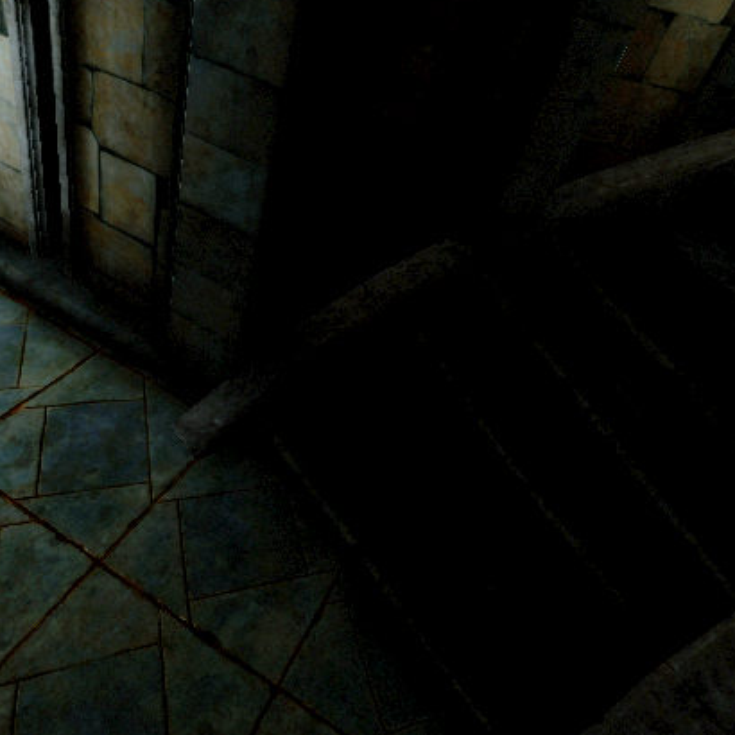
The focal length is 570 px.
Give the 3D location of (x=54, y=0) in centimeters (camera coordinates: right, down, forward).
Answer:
(-151, -177, 250)

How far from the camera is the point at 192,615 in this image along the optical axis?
2.63 meters

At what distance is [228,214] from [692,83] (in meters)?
2.92

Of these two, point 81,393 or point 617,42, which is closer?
point 617,42

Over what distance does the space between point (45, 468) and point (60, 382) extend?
0.57m

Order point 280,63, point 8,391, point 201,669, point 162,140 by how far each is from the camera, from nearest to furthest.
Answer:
point 280,63
point 201,669
point 162,140
point 8,391

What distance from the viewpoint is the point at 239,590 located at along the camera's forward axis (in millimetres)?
2754

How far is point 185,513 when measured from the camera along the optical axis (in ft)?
9.61

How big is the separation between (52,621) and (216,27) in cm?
248

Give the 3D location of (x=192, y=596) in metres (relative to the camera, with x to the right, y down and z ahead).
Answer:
(-0.78, 0.97, 2.68)

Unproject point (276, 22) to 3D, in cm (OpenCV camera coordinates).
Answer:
(-35, -131, 199)

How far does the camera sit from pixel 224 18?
207cm

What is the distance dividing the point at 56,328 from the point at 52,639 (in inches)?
71.8

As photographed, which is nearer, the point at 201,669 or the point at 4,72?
the point at 201,669

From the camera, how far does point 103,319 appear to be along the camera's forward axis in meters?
3.46

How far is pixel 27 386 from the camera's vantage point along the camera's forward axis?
10.4 feet

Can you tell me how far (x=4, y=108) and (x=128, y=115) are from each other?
3.15ft

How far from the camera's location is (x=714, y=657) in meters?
2.21

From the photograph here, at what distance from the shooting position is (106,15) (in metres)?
2.49

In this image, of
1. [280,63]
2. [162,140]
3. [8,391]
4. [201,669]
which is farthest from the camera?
[8,391]

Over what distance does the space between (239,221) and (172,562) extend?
159cm

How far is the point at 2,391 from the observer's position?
3.11 metres

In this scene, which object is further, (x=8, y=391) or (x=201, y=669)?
(x=8, y=391)
